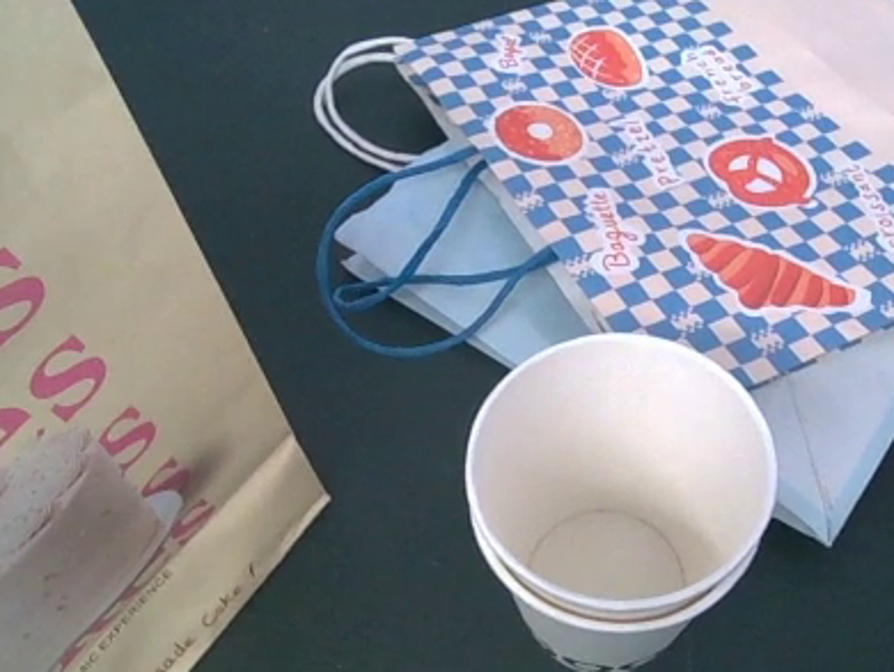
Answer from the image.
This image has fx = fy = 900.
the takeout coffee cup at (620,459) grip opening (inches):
3.4
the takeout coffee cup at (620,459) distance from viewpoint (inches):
12.5
